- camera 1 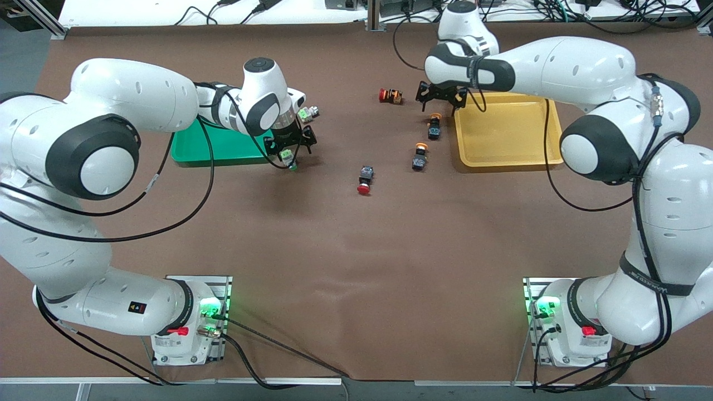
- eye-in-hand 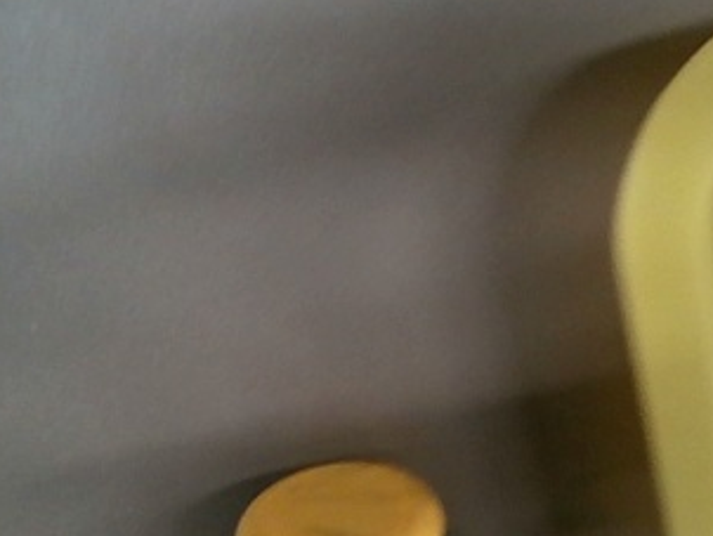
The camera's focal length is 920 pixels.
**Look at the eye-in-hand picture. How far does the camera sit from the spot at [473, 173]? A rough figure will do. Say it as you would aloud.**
seventeen centimetres

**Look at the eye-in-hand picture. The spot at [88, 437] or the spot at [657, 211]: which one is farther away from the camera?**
the spot at [88, 437]

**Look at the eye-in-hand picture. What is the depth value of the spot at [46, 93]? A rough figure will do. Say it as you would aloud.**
seventeen centimetres

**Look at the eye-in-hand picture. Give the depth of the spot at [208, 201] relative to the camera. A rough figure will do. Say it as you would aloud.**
seventeen centimetres

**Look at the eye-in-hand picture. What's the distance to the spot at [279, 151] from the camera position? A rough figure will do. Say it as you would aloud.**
seventeen centimetres

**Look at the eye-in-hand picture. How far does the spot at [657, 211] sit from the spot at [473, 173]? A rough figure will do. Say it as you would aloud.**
four centimetres

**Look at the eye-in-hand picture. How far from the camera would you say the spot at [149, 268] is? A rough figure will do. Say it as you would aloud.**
eighteen centimetres

